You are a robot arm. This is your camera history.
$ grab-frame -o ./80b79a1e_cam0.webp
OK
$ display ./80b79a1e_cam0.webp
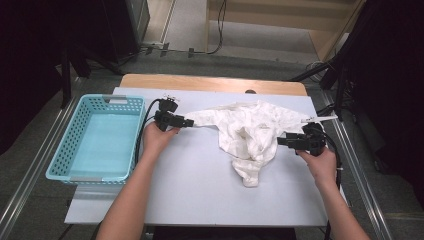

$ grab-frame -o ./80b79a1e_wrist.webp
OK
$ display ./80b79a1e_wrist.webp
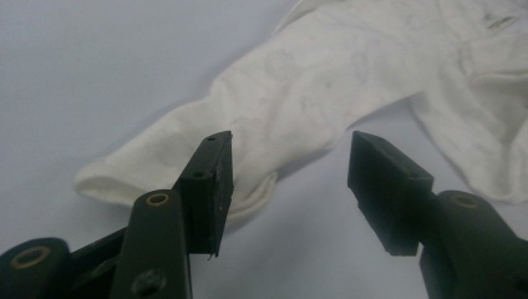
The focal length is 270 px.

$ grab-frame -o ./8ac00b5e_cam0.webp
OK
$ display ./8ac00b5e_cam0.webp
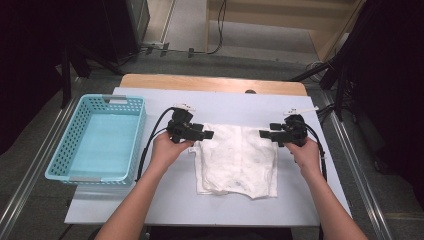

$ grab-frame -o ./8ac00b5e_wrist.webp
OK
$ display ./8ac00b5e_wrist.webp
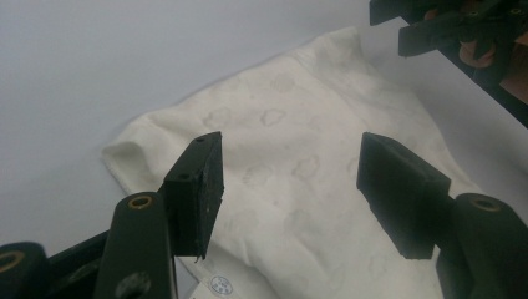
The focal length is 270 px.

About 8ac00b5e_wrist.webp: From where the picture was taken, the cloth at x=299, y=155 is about 19 centimetres away.
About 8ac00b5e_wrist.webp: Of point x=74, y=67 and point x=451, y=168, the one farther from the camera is point x=451, y=168.
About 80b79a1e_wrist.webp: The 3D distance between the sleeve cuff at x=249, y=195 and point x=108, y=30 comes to 10 centimetres.
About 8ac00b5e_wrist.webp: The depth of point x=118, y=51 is 19 centimetres.
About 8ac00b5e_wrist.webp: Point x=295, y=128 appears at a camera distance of 19 centimetres.
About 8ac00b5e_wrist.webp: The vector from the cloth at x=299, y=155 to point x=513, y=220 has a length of 13 centimetres.
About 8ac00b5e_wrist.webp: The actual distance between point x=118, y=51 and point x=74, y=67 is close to 3 centimetres.
